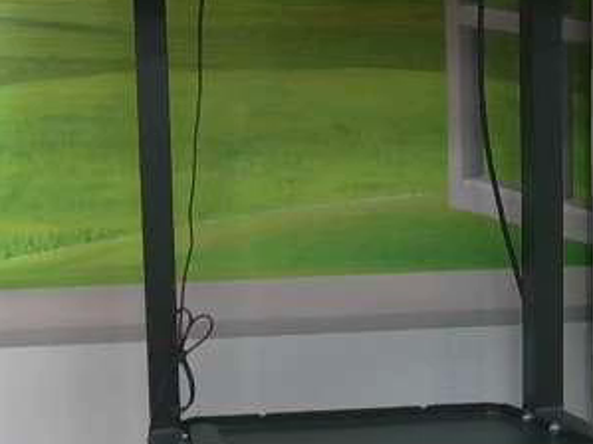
Q: How far back from the lens is the spot at pixel (484, 123)?
A: Approximately 1.189 meters.
Q: Give me the range from the camera to the spot at pixel (252, 318).
A: About 1.137 meters from the camera.
Q: Does the spot at pixel (357, 332) fall at a range of less than 0.9 meters from the camera? Write 1 for yes and 0 for no.
A: 0
Q: Camera distance of the spot at pixel (409, 351)?
A: 1.170 meters, roughly.
Q: What is the distance between the camera and the spot at pixel (2, 320)?
A: Around 1.082 meters.
